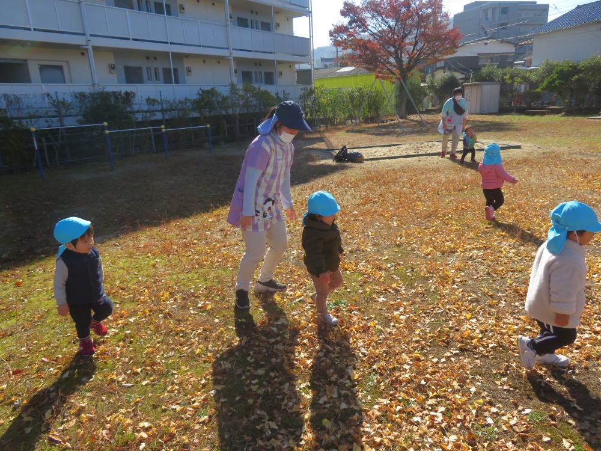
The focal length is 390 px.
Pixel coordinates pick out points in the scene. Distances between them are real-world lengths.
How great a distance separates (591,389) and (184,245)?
215 inches

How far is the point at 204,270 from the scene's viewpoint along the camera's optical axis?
5.48 m

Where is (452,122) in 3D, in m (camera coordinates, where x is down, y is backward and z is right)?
(-3.12, -11.95, 4.59)

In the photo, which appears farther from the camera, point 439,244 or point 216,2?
point 216,2

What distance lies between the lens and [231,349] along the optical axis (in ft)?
12.1

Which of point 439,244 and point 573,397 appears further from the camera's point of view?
point 439,244

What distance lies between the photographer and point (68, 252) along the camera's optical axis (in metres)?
3.31

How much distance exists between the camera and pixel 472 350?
349cm

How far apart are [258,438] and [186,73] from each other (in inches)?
869

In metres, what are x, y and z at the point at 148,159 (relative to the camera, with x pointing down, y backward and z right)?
(-2.48, -14.87, -5.71)

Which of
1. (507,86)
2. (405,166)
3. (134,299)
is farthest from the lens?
(507,86)

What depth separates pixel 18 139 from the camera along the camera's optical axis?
477 inches

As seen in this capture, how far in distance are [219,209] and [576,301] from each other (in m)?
6.96

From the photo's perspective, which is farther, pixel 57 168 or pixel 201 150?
pixel 201 150

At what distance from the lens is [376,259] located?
5.50 m

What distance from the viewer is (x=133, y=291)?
4910 mm

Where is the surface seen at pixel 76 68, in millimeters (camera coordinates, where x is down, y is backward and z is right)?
(-6618, -16625, -9452)

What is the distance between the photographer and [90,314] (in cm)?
351

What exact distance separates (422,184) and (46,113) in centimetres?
1322

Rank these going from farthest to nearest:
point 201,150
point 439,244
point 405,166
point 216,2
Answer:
point 216,2 → point 201,150 → point 405,166 → point 439,244

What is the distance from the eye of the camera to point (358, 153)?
13.1m

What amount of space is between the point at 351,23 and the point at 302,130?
2692 cm

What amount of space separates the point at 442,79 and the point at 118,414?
36122 millimetres
